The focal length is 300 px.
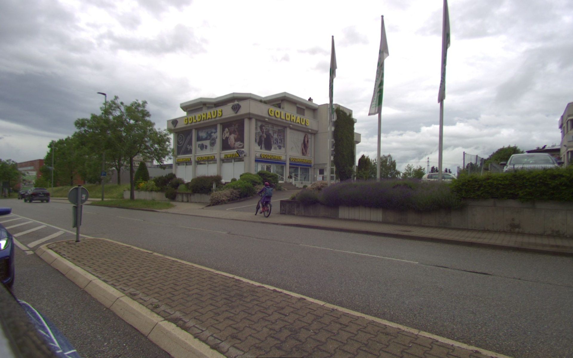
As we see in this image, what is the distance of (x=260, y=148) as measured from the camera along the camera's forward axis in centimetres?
3442

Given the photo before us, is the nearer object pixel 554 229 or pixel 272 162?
pixel 554 229

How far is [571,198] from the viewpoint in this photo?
8.39 m

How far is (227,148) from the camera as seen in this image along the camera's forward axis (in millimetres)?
35640

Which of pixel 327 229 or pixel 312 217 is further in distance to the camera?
pixel 312 217

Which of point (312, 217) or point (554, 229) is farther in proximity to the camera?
point (312, 217)

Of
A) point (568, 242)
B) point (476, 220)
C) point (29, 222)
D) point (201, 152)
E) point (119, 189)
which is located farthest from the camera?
point (119, 189)

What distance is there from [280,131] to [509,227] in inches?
1169

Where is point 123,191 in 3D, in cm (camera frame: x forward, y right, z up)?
(4275, -2282, -185)

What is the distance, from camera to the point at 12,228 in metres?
11.0

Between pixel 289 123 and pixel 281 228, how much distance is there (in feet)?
89.3

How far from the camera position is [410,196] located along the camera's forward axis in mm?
11104

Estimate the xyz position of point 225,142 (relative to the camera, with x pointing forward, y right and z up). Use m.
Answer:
(35.81, -6.78, 4.14)

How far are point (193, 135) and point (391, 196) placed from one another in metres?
32.9

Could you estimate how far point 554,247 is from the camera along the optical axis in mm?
8636

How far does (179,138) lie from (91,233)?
34.6 m

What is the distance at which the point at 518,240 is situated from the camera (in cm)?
824

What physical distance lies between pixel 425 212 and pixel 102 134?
22.7 metres

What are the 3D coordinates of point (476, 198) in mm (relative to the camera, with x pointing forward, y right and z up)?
(9950, 6489, -672)

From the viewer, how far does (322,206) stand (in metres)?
13.7

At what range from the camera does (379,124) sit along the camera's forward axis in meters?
13.2

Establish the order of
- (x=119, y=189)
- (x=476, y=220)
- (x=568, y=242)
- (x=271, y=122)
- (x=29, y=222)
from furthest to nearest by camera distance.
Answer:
(x=119, y=189) → (x=271, y=122) → (x=29, y=222) → (x=476, y=220) → (x=568, y=242)

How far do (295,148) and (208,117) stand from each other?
11697 millimetres
